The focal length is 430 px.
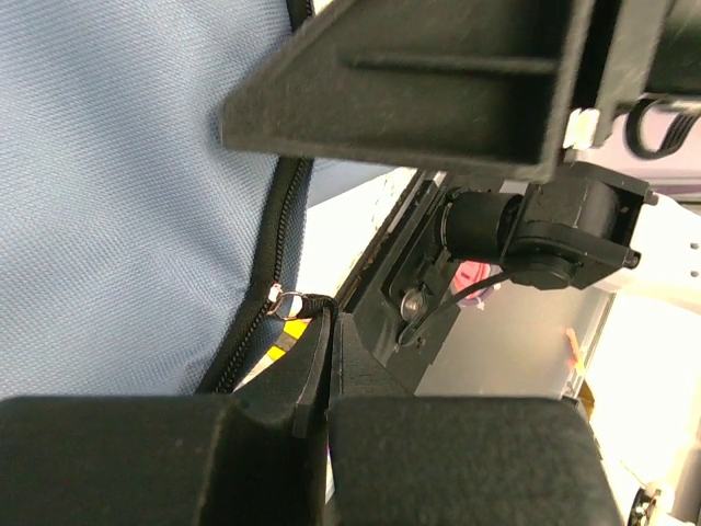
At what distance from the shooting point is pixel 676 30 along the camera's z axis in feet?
0.363

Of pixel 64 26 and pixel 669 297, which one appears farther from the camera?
pixel 669 297

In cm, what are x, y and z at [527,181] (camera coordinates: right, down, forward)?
(4.1, -2.0, 10.1)

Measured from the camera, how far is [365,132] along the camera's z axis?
0.358 feet

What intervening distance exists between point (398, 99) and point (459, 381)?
0.404 meters

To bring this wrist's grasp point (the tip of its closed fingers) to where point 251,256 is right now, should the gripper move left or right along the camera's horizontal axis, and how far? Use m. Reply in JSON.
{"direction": "left", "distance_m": 0.031}

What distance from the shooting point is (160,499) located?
2.9 centimetres

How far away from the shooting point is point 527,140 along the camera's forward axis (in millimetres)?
101

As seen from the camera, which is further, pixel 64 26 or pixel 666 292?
pixel 666 292

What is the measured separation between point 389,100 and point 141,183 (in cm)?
7.9

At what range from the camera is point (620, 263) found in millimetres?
270

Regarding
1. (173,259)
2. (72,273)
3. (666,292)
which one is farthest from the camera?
(666,292)

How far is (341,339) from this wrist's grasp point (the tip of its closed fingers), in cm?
3.5

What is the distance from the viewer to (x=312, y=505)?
7.2 cm

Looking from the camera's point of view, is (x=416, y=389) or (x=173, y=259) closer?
(x=173, y=259)

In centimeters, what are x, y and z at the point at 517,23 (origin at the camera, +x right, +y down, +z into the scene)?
(3.8, -5.7, 9.8)

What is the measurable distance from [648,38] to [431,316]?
303 millimetres

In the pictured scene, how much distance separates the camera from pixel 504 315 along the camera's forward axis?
0.510 metres

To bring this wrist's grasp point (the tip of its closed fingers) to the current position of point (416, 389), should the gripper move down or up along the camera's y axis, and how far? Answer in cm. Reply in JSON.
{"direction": "down", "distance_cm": 9.5}

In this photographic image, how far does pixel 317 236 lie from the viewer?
0.971ft

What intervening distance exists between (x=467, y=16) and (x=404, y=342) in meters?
0.299

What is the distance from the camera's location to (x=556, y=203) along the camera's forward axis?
0.293 metres

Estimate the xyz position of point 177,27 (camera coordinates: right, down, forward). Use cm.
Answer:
(-5.0, -6.8, 12.0)

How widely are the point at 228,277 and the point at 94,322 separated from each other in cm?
4.5

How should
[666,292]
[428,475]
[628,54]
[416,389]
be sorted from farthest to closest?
[416,389] → [666,292] → [628,54] → [428,475]

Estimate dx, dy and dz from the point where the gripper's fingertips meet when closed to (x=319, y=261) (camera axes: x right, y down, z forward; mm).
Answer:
(-18, -24, 151)
